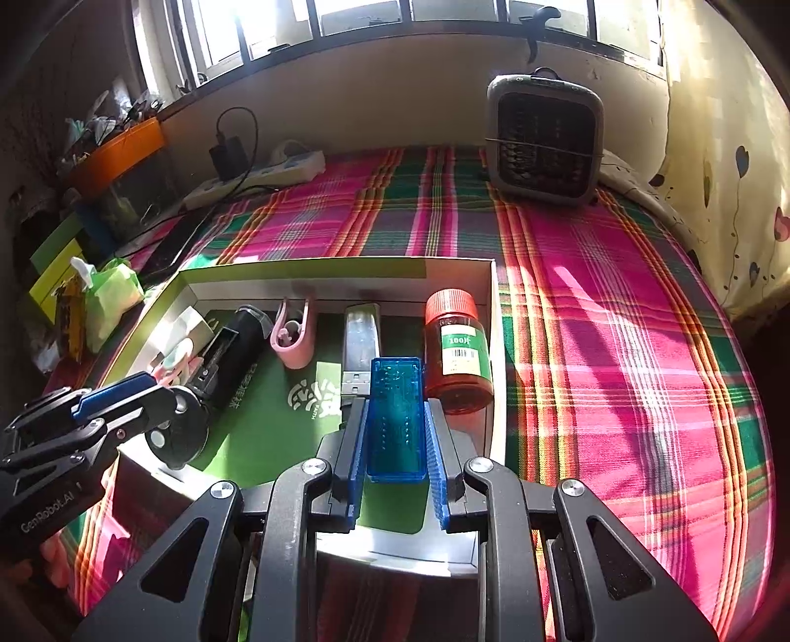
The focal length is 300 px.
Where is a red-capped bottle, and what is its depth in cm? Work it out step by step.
Position in the image: (456, 346)
Edge pixels: (425, 353), (487, 349)
Size in the image = √((487 − 425)² + (353 − 349)²) = 62 px
Actual size ≈ 2.7 cm
Depth = focal length × actual size / size in the image = 300 × 2.7 / 62 = 13.1 cm
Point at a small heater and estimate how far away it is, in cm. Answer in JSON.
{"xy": [544, 135], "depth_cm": 21.0}
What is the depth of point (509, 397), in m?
0.14
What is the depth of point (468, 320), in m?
0.14
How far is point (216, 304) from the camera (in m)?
0.22
